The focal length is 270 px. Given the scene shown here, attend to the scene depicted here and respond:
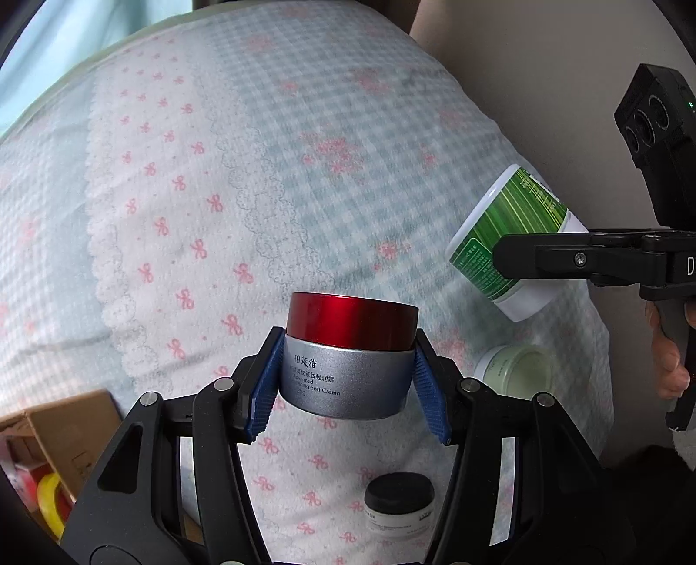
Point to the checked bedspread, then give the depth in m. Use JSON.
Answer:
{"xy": [260, 173], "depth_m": 0.200}

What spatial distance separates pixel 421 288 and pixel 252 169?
0.17 metres

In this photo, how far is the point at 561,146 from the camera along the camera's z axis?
0.34 meters

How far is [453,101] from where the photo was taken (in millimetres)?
289

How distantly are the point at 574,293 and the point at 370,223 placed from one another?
11.60 inches

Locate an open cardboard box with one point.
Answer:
(65, 434)

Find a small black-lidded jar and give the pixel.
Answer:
[399, 499]

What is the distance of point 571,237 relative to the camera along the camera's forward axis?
75 mm

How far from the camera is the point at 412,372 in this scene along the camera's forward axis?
0.10m

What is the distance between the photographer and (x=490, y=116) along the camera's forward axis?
1.471 ft

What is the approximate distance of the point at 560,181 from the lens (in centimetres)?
37.7

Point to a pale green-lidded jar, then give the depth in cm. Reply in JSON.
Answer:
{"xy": [517, 370], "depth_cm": 17.2}

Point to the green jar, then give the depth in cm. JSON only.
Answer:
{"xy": [509, 230], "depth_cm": 10.3}

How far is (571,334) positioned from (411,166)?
0.28 metres

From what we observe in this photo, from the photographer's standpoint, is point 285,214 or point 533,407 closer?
point 533,407

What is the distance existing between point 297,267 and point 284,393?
0.11 metres

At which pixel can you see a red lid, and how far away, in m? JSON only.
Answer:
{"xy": [352, 322], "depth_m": 0.088}

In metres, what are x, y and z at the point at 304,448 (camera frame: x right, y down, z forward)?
(-0.032, 0.134, 0.162)

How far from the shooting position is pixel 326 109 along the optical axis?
23.1 cm

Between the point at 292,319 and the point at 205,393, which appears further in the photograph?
the point at 292,319

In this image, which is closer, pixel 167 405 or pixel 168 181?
pixel 167 405

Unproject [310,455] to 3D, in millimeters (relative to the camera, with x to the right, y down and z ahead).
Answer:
(-28, 141, 161)

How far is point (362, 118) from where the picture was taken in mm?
237
